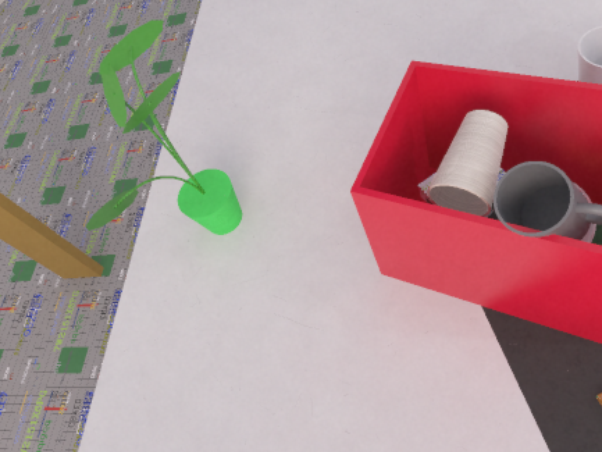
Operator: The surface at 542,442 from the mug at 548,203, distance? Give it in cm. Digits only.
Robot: 26.9
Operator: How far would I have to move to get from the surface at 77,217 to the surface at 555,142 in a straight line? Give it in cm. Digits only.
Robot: 172.7
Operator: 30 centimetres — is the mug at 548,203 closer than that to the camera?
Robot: no
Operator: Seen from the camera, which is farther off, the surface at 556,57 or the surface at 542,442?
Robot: surface at 556,57
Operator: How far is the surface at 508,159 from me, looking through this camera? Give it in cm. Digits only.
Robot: 70.5
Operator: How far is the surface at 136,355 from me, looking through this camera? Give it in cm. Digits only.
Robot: 79.6
